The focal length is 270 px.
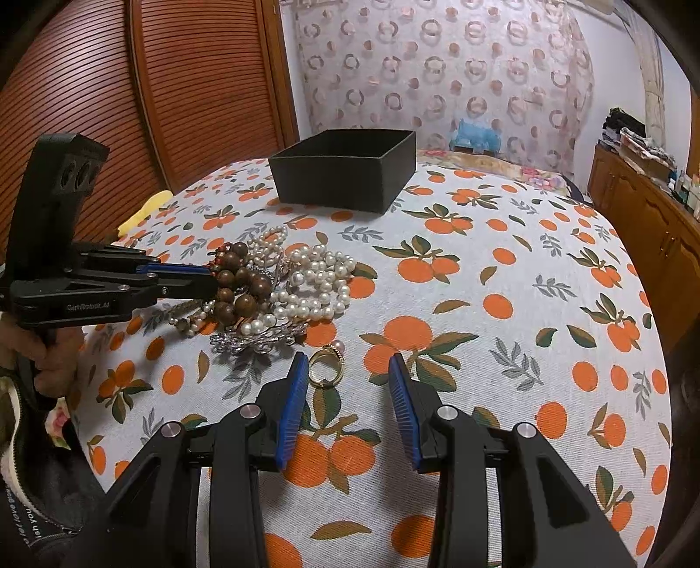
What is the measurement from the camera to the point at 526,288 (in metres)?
0.162

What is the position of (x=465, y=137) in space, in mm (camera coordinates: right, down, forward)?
(861, -1163, 1612)

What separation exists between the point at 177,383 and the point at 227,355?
40 mm

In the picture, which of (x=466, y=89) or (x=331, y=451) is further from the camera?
(x=466, y=89)

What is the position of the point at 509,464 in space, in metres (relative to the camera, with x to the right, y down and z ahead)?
(0.050, 0.053, 0.060)

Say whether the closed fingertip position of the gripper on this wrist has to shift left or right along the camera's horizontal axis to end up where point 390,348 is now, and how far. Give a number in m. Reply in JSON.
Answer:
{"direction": "right", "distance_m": 0.022}

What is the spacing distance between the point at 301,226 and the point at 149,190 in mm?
894

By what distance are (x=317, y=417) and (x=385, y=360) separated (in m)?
0.047

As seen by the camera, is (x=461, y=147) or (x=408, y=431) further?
(x=461, y=147)

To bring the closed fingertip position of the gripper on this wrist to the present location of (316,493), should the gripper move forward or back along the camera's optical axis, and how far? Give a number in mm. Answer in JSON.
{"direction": "back", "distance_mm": 35}

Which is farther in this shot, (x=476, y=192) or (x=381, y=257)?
(x=476, y=192)

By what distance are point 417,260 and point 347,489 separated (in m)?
0.157

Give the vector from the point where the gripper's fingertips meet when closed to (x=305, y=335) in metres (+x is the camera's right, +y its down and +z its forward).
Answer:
(-0.027, -0.012, 0.028)

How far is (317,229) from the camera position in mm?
239

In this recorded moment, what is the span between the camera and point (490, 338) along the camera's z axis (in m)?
0.140

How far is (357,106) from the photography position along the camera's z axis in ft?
5.909

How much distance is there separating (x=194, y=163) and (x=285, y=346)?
104.4 cm

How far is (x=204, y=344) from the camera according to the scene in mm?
160

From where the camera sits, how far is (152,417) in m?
0.121

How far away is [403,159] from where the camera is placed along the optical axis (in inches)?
10.19

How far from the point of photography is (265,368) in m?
0.144

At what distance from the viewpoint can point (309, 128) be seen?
2.081 m

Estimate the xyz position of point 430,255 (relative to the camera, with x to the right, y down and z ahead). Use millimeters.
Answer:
(62, -30, 196)

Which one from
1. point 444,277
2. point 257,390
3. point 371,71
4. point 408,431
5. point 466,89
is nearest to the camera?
point 408,431

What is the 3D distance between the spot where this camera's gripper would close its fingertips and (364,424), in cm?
2.9

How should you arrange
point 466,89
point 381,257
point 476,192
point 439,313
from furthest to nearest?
point 466,89 > point 476,192 > point 381,257 > point 439,313

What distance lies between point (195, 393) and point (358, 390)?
97mm
